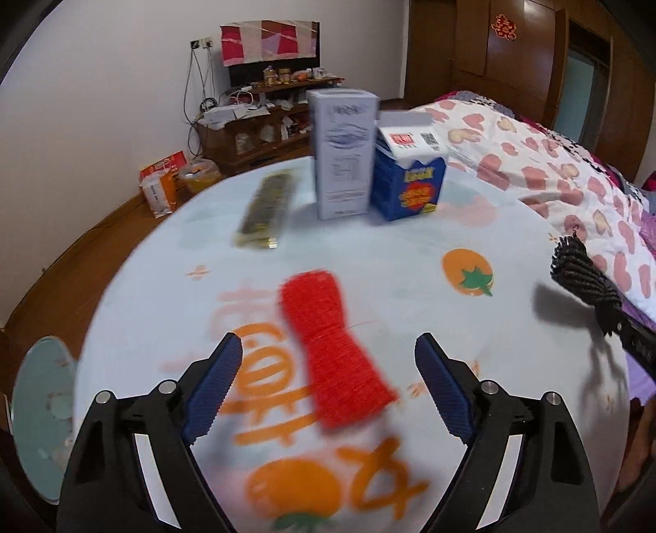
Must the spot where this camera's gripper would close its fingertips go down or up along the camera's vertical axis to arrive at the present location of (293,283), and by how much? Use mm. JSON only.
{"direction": "up", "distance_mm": 25}

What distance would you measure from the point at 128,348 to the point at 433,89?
13.412 feet

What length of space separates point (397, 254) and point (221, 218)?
7.54 inches

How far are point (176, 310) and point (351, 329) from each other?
0.479ft

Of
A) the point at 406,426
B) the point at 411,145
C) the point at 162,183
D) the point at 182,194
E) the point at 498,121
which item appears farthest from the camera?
the point at 182,194

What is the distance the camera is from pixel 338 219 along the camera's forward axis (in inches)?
10.45

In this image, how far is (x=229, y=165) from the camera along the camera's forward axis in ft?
4.936

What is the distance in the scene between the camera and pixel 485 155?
2.005ft

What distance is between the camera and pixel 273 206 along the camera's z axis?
25.3 centimetres

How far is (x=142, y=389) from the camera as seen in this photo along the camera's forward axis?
0.444ft

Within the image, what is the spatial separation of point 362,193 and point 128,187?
1913mm

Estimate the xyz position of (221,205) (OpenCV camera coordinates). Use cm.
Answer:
(-12.8, -7.8, 27.8)

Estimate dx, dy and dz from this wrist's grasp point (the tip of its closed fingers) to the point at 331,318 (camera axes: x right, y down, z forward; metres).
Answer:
(0.002, -0.004, 0.026)

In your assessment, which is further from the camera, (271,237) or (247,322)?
(271,237)

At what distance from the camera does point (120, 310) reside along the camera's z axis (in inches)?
7.04

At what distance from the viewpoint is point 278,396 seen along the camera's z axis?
0.147 m

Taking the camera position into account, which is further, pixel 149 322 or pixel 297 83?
pixel 297 83

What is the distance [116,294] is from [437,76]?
402.1 cm

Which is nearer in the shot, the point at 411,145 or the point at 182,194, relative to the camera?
the point at 411,145

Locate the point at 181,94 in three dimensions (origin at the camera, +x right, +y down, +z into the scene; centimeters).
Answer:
(-104.8, -125.0, 124.9)

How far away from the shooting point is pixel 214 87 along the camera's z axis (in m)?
1.395

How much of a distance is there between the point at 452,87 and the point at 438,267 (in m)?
3.666

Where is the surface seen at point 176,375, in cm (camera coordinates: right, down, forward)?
(-11.1, 7.7, 14.9)

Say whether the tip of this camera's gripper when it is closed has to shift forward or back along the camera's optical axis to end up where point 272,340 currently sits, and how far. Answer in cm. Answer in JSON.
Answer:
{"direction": "forward", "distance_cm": 4.4}

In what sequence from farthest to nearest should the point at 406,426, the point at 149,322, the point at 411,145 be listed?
the point at 411,145 > the point at 149,322 > the point at 406,426

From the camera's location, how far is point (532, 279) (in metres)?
0.198

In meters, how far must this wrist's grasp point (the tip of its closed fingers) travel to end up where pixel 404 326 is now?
0.076
